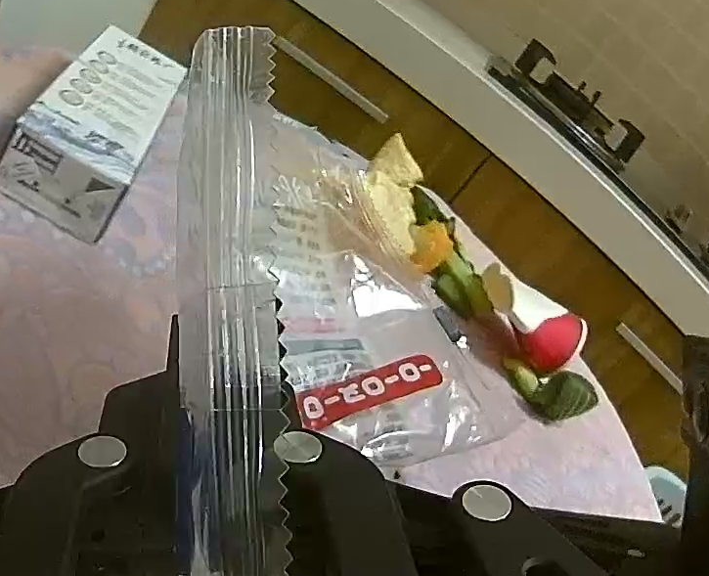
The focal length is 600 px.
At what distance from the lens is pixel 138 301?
9.31 inches

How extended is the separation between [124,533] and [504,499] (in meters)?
0.053

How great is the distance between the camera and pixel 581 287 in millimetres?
612

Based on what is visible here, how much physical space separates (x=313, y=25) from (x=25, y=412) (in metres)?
0.507

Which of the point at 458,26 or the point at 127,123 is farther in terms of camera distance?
the point at 458,26

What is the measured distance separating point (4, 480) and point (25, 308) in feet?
0.231

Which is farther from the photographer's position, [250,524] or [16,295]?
[16,295]

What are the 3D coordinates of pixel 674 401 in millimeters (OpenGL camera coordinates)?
(384, -145, -634)

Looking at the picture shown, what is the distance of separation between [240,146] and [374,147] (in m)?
0.523

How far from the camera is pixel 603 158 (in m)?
0.749

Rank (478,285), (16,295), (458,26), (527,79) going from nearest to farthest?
1. (16,295)
2. (478,285)
3. (527,79)
4. (458,26)

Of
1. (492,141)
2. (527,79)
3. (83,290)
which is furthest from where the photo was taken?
(527,79)

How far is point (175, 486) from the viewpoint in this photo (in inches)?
3.26

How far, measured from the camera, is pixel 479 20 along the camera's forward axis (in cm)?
103.9

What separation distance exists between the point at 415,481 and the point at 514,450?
0.323 feet

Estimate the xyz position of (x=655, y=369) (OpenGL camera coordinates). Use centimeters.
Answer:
(34.9, -10.4, -62.6)

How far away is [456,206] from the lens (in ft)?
2.019

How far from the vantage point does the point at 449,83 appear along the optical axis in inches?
21.79

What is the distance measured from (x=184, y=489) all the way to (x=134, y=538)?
0.036ft

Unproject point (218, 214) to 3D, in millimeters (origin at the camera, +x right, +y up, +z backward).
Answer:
(-23, 12, -98)

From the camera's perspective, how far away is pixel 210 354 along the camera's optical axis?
9.4cm

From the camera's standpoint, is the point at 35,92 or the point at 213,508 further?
the point at 35,92

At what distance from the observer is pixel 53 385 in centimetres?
18.3
